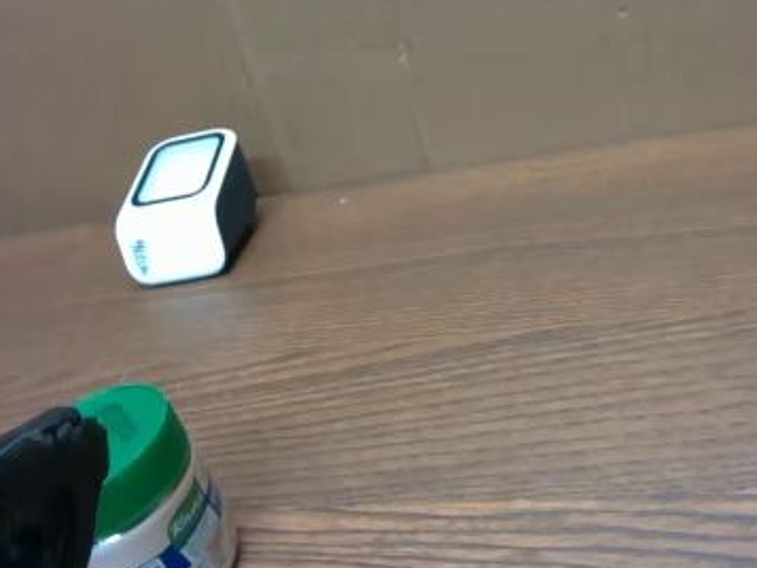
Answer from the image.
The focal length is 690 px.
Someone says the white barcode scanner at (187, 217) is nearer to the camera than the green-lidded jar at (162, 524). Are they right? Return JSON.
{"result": "no"}

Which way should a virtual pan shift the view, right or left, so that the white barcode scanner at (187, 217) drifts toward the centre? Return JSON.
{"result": "left"}

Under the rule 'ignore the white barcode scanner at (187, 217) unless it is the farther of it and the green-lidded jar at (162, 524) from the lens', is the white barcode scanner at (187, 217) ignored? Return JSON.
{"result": "no"}

